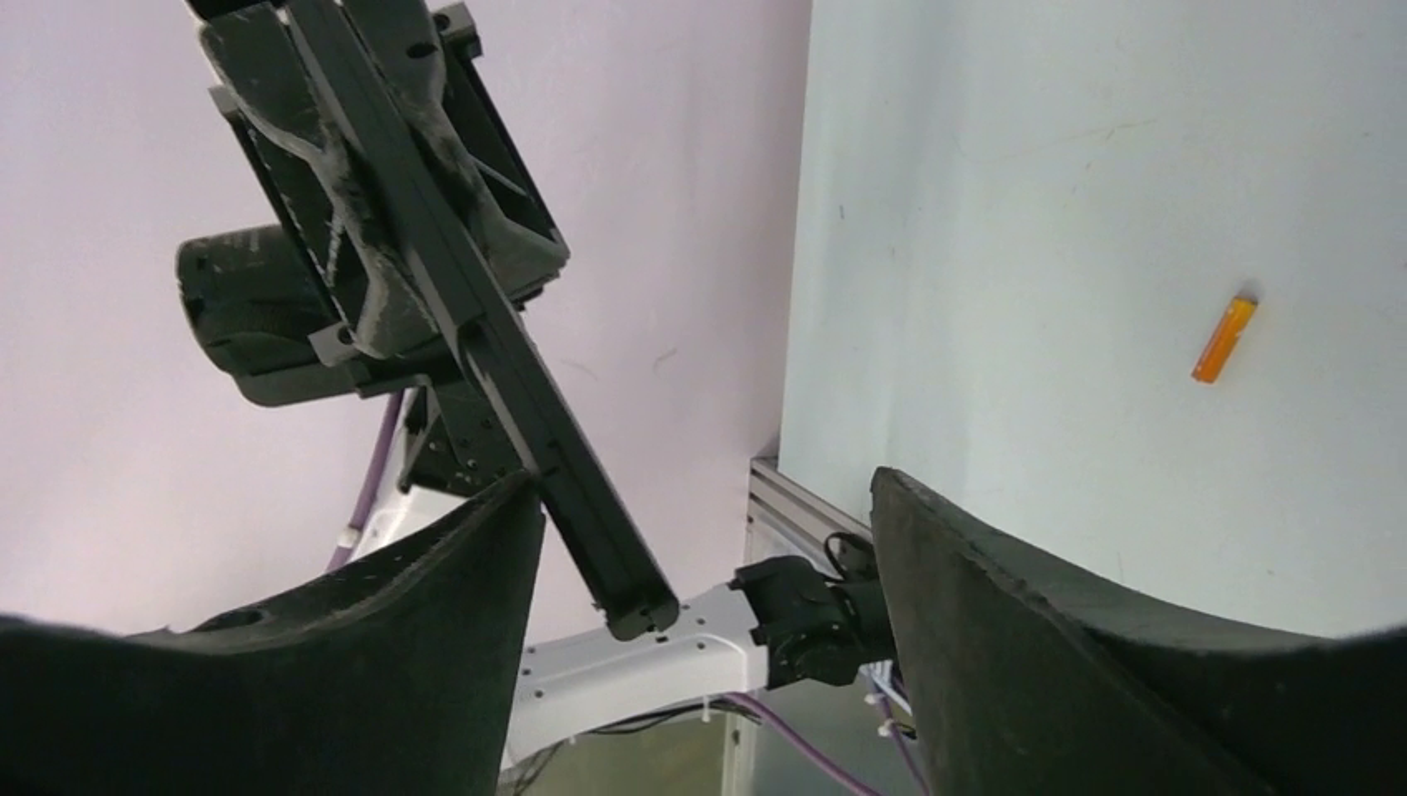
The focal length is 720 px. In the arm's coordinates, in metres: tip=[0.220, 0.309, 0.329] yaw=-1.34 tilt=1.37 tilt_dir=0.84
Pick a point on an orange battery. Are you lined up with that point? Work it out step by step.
Orange battery: at (1238, 314)
Spot straight below the gripper: right of the picture
Gap right in the picture ≈ -0.088 m
Gap up in the picture ≈ 0.066 m
Picture right, in the arm's axes = (cos(yaw), sin(yaw)) = (cos(-1.34), sin(-1.34)) = (0.229, -0.973)
Picture up, in the arm's axes = (-sin(yaw), cos(yaw)) = (0.973, 0.229)
Move = gap right * picture right + gap up * picture up = -0.088 * (0.229, -0.973) + 0.066 * (0.973, 0.229) = (0.044, 0.101) m
New position = tip + move = (0.220, 0.309) + (0.044, 0.101) = (0.264, 0.410) m
Length of the move = sqrt(0.044^2 + 0.101^2) = 0.110 m
Lined up (within 0.02 m)? 0.110 >= 0.02, so no
